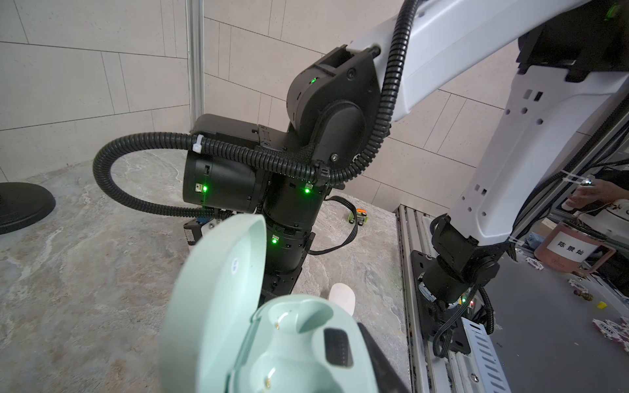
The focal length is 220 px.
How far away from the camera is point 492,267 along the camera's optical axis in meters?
0.320

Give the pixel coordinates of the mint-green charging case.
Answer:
(289, 340)

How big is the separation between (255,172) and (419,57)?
5.54 inches

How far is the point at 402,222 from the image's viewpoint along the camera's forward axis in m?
0.586

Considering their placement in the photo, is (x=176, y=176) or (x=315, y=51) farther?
(x=315, y=51)

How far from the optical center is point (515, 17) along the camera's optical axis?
153mm

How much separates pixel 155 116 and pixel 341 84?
685 millimetres

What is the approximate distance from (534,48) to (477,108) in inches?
14.84

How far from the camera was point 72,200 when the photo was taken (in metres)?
0.388

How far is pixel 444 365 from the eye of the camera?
0.315m

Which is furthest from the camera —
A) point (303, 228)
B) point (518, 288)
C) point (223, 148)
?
point (518, 288)

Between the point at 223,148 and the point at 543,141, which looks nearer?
the point at 223,148

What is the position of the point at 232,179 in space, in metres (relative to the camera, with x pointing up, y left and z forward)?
(0.021, 0.056, 0.174)

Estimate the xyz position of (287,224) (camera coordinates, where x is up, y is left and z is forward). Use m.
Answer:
(-0.014, 0.016, 0.207)

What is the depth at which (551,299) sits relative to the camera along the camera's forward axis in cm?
49.5

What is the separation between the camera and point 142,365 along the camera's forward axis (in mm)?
235

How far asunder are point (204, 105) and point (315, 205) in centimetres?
72.0

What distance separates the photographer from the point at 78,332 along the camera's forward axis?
0.244 metres
